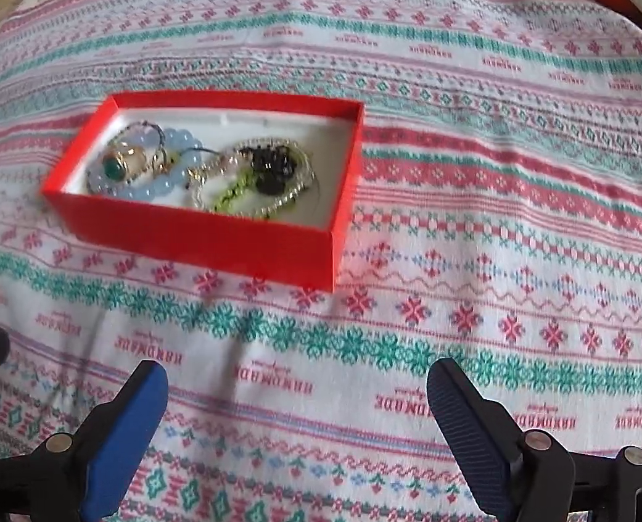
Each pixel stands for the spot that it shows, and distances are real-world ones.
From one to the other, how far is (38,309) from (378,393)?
0.211 m

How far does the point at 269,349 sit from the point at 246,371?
0.052 ft

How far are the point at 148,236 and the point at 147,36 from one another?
0.303 m

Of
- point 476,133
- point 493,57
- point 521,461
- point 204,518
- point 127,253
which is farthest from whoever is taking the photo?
point 493,57

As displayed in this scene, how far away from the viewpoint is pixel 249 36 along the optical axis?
0.322 meters

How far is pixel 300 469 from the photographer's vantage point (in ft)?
0.499

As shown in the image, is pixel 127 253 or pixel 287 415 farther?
pixel 127 253

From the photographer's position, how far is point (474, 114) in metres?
0.264

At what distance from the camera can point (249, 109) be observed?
0.215 metres

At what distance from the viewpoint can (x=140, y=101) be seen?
0.222 meters

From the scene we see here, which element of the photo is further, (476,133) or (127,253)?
(476,133)

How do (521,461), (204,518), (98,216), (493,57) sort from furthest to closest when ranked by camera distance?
(493,57) > (98,216) > (204,518) > (521,461)

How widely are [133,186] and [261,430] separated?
148 mm

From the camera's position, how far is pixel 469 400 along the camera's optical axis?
0.286ft

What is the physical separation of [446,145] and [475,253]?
0.270 ft

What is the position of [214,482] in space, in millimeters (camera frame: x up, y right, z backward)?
(-103, -48, -150)

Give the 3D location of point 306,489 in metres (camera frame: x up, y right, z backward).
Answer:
(-0.101, -0.005, -0.147)

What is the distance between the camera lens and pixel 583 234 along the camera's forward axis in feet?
0.689

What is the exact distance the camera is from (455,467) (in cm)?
15.3

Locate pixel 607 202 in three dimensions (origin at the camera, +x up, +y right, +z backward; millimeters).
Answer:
(44, 217, -225)

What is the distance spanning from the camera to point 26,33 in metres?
0.380

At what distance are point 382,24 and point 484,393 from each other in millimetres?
335

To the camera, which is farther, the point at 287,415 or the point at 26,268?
the point at 26,268
